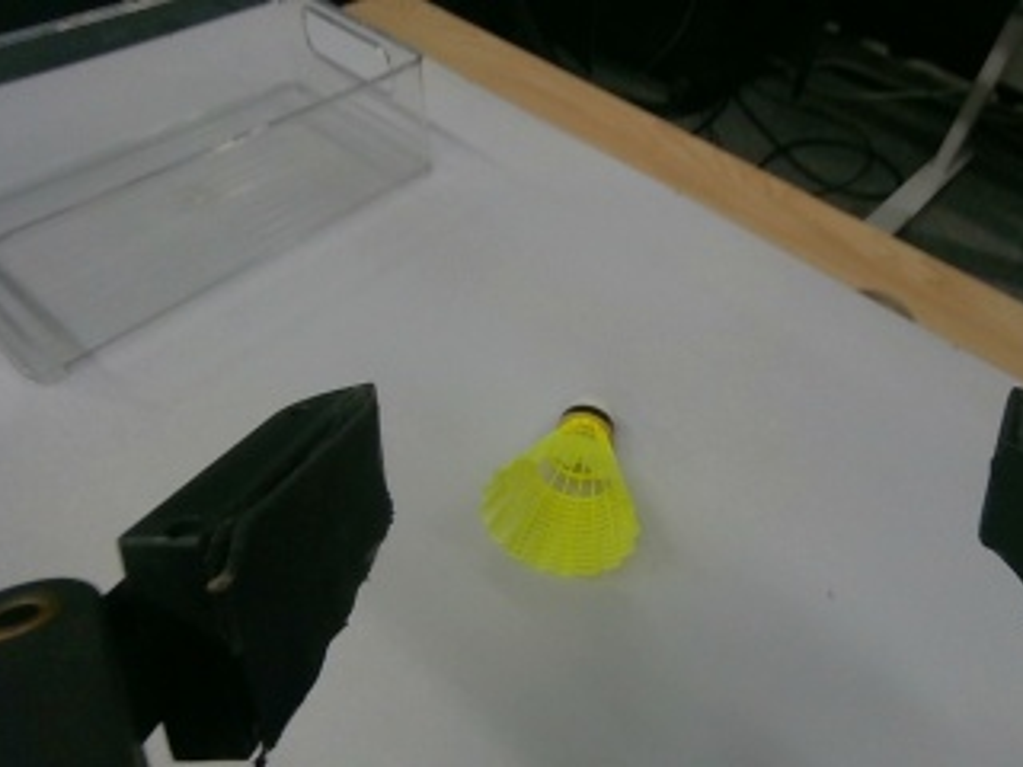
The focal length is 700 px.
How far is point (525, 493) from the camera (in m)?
0.299
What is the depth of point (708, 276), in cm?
41.8
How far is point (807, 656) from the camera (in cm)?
28.0
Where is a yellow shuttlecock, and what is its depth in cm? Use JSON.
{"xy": [561, 516], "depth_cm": 30.2}
